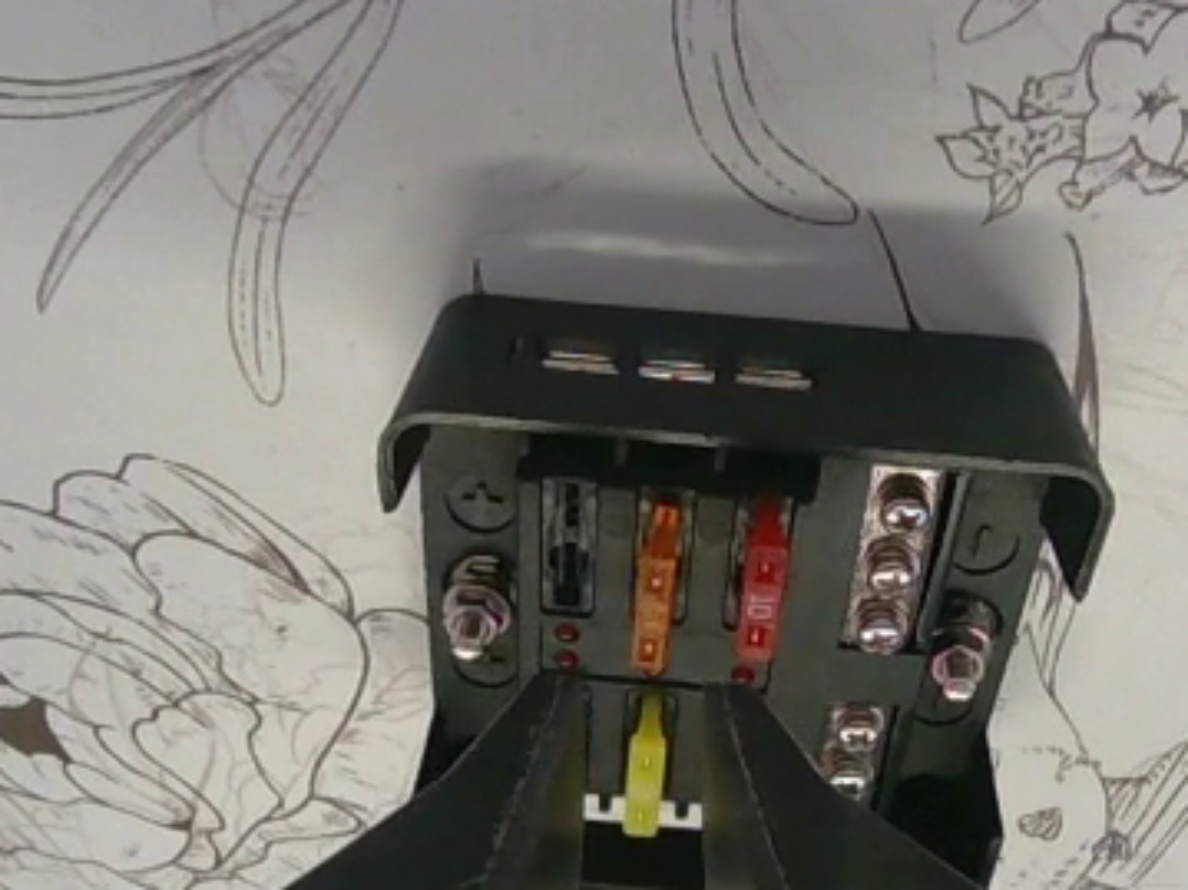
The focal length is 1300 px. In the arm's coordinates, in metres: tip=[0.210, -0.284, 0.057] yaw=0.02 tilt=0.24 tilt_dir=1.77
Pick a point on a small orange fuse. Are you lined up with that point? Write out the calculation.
Small orange fuse: at (663, 527)
Going straight down, the gripper lands at: (615, 557)
Error right in the picture ≈ 0.006 m
Error up in the picture ≈ 0.006 m
Picture right, in the arm's axes = (cos(yaw), sin(yaw)) = (cos(0.02), sin(0.02)) = (1.000, 0.020)
Picture up, in the arm's axes = (-sin(yaw), cos(yaw)) = (-0.020, 1.000)
Move = error right × picture right + error up × picture up = 0.006 × (1.000, 0.020) + 0.006 × (-0.020, 1.000) = (0.006, 0.006) m
New position = tip + move = (0.210, -0.284) + (0.006, 0.006) = (0.216, -0.278) m
Length of the move = √(0.006² + 0.006²) = 0.008 m
Lined up (within 0.02 m)? 0.008 < 0.02, so yes
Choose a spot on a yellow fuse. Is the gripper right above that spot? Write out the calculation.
Yellow fuse: at (646, 749)
Going straight down, the gripper lands at: (615, 557)
Error right in the picture ≈ 0.004 m
Error up in the picture ≈ -0.031 m
Picture right, in the arm's axes = (cos(yaw), sin(yaw)) = (cos(0.02), sin(0.02)) = (1.000, 0.020)
Picture up, in the arm's axes = (-sin(yaw), cos(yaw)) = (-0.020, 1.000)
Move = error right × picture right + error up × picture up = 0.004 × (1.000, 0.020) + (-0.031) × (-0.020, 1.000) = (0.005, -0.031) m
New position = tip + move = (0.210, -0.284) + (0.005, -0.031) = (0.215, -0.315) m
Length of the move = √(0.005² + (-0.031)²) = 0.031 m
Lined up (within 0.02 m)? 0.031 ≥ 0.02, so no
